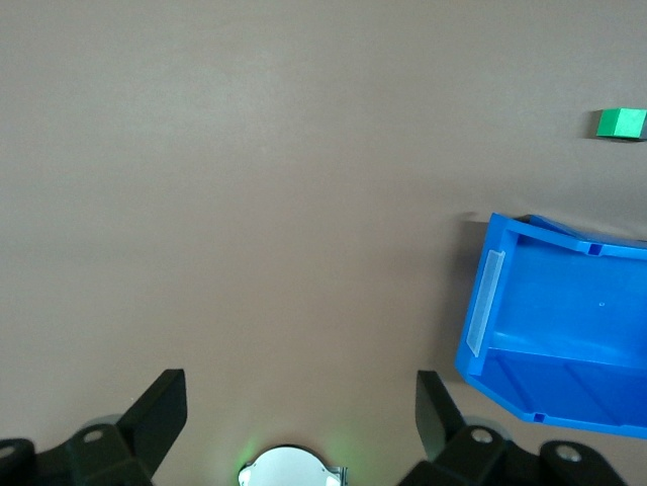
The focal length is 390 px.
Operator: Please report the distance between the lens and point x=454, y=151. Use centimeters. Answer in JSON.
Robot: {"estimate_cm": 55.1}
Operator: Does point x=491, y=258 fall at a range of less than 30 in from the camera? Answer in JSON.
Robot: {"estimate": true}
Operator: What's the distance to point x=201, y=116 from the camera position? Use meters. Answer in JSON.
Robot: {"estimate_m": 0.564}
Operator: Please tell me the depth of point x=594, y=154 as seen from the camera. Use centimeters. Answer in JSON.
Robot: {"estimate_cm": 53.9}
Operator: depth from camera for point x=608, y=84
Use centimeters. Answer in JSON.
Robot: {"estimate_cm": 51.3}
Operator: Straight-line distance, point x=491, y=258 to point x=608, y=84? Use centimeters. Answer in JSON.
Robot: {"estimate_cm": 27.4}
